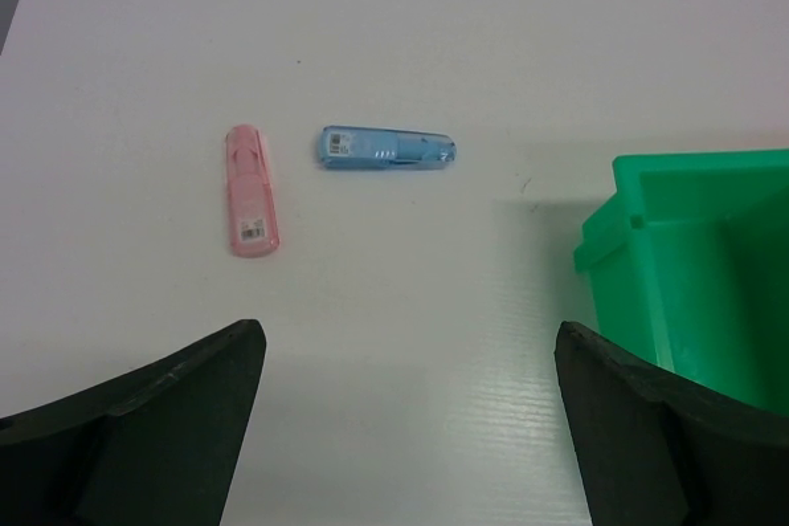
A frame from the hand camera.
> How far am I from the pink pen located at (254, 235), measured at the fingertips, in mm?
180 mm
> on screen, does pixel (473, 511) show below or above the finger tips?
below
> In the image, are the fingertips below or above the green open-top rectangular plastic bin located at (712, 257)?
below
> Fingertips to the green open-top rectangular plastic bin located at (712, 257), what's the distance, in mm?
254 mm
